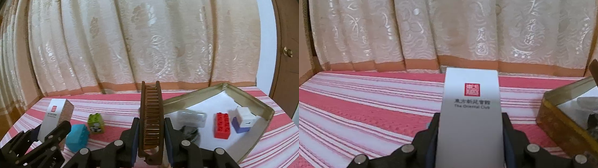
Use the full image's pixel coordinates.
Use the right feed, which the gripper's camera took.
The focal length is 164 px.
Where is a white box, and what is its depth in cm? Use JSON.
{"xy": [471, 120], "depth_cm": 9.9}
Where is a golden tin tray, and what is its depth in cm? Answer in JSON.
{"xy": [560, 123], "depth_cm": 19.7}
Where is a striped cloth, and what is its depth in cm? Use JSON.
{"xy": [340, 120], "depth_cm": 22.8}
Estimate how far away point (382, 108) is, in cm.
27.6
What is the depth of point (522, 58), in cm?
39.9
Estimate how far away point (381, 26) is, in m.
0.35
